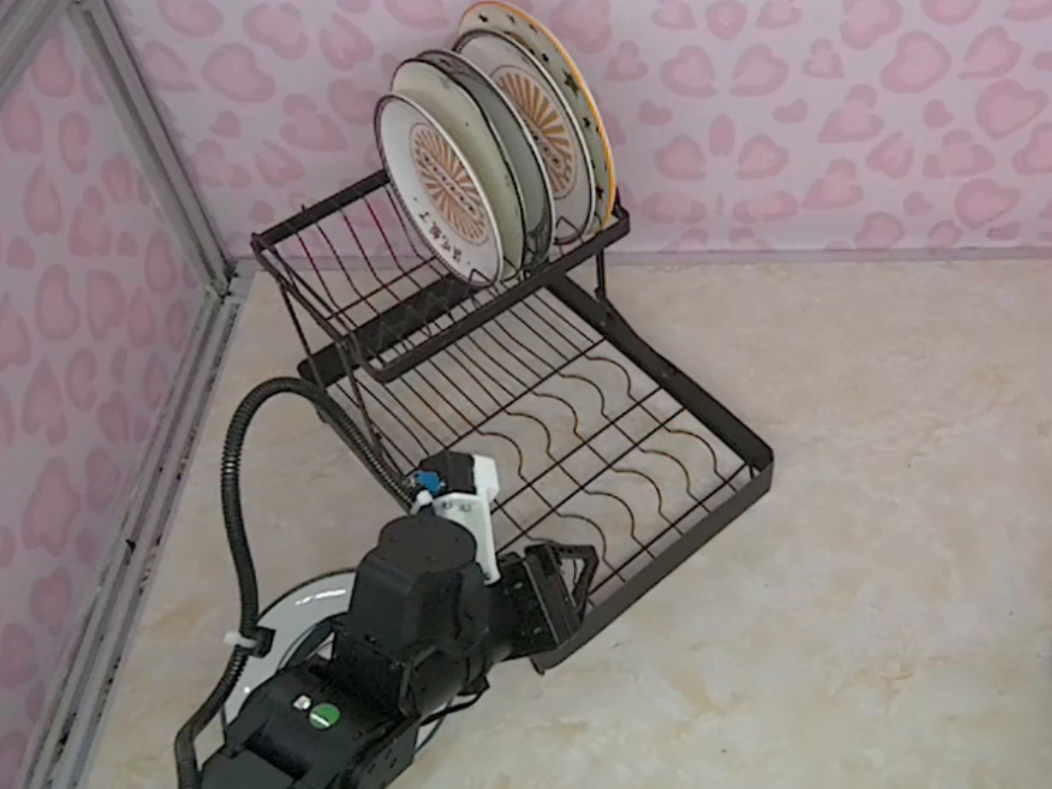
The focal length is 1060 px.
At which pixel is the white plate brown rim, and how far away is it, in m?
(424, 82), 0.835 m
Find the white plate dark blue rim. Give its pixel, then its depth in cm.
(512, 127), 82.3 cm
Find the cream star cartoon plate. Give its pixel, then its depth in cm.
(477, 19), 90.1 cm
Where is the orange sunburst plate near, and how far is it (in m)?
(433, 190), 0.959 m
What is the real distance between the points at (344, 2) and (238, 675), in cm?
65.2
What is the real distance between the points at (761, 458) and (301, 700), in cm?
51.7
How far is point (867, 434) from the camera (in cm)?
107.7
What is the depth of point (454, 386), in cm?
109.4
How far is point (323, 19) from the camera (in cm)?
102.8
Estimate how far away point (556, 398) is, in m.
1.083
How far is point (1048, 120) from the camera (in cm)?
112.6
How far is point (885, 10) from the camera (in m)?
1.032
